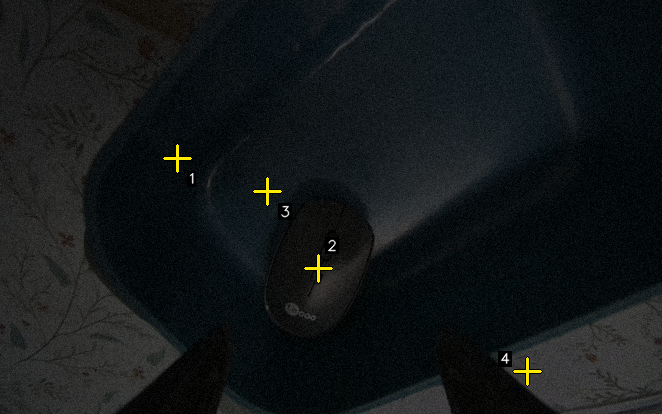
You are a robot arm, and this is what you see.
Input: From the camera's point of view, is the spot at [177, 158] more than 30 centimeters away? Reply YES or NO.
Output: NO.
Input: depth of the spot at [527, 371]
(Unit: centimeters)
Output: About 18.7 centimeters.
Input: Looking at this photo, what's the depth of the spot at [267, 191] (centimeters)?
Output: About 15.4 centimeters.
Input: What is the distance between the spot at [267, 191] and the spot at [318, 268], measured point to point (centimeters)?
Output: About 5.9 centimeters.
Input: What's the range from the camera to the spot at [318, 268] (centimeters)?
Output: About 13.7 centimeters.
